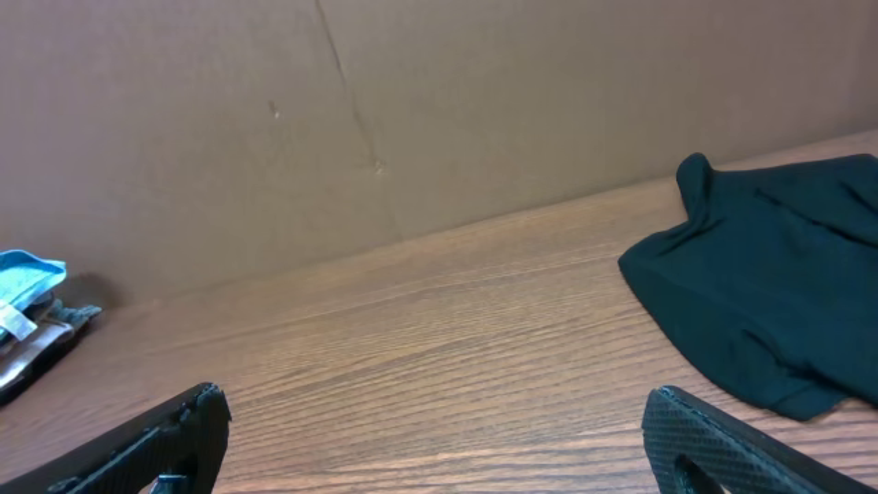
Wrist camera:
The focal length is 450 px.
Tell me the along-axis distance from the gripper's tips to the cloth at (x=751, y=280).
Roughly 24.3 cm.
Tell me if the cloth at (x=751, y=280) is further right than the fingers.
Yes.
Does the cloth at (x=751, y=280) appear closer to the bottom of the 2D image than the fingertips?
No.
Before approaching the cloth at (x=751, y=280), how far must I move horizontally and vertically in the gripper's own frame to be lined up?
Right 25.4 cm / down 10.3 cm.
